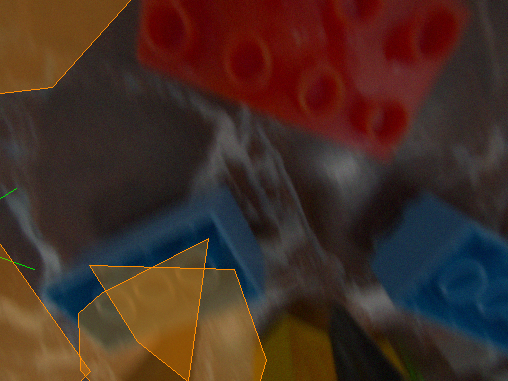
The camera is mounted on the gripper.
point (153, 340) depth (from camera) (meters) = 0.113
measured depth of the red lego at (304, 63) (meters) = 0.046
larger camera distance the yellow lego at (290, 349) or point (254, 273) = yellow lego at (290, 349)
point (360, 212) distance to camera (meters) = 0.080
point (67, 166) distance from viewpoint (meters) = 0.078
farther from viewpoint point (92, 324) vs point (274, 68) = point (92, 324)
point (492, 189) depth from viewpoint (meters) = 0.074
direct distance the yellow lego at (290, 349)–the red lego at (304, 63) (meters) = 0.100
